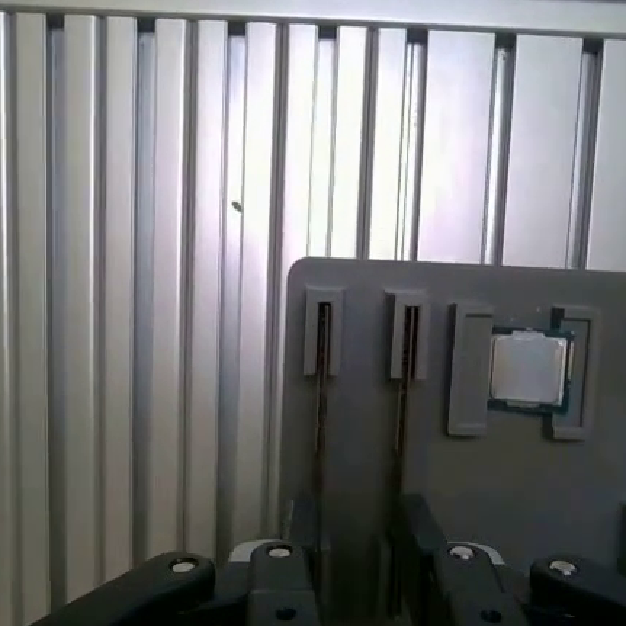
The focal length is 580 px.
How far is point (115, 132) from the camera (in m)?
0.255
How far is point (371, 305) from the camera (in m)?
0.253
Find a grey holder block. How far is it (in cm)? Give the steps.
Location: (471, 352)
Opposite edges: (466, 437), (474, 302)
Size in the image = sqrt((474 - 466)**2 + (437 - 302)**2) = 135 px
Real size ~ 5.9 cm
Depth = focal length * real size / size in the image = 580 * 5.9 / 135 = 25.3 cm
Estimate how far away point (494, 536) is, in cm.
26.6
